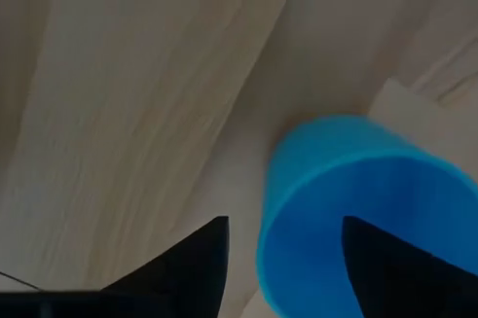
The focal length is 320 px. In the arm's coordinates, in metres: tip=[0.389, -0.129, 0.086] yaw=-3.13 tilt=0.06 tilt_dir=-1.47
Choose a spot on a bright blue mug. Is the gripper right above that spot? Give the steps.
Bright blue mug: pixel (327, 157)
Where the gripper would land: (281, 183)
Error right in the picture ≈ 0.013 m
Error up in the picture ≈ 0.025 m
Picture right, in the arm's axes = (cos(yaw), sin(yaw)) = (cos(-3.13), sin(-3.13)) = (-1.000, -0.012)
Picture up, in the arm's axes = (-sin(yaw), cos(yaw)) = (0.012, -1.000)
Move = error right · picture right + error up · picture up = 0.013 · (-1.000, -0.012) + 0.025 · (0.012, -1.000) = (-0.013, -0.025) m
Target = tip + move = (0.389, -0.129) + (-0.013, -0.025) = (0.376, -0.154) m
Distance to move = √((-0.013)² + (-0.025)²) = 0.028 m
Lined up (within 0.02 m)? 0.028 ≥ 0.02, so no
